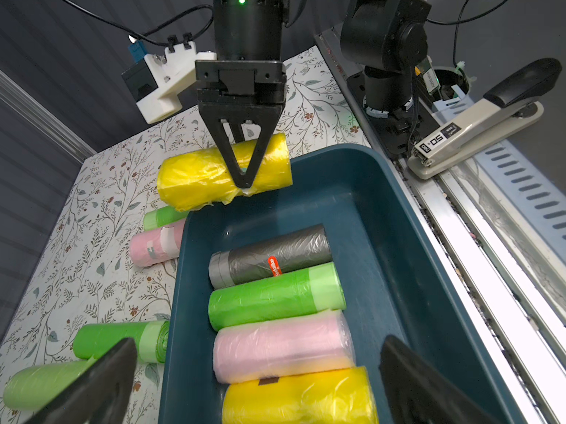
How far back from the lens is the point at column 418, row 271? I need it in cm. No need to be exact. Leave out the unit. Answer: 23
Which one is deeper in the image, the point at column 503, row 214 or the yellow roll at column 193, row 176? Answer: point at column 503, row 214
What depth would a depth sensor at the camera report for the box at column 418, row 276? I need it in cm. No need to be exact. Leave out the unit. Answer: 23
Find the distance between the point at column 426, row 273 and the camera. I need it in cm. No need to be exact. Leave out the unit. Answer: 22
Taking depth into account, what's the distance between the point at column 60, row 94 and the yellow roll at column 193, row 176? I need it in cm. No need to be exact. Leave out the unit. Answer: 64
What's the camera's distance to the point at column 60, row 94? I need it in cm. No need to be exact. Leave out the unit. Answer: 57
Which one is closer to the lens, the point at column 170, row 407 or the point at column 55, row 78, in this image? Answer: point at column 170, row 407
